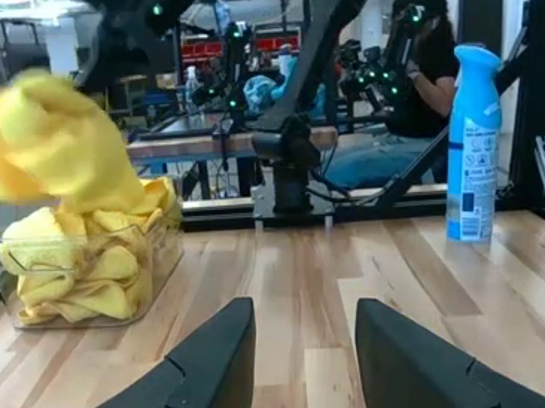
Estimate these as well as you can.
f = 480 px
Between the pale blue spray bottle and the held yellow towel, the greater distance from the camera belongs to the pale blue spray bottle.
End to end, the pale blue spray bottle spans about 9.5in.
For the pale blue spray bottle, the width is 2.2in.
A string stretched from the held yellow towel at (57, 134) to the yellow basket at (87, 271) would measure 5.5in.
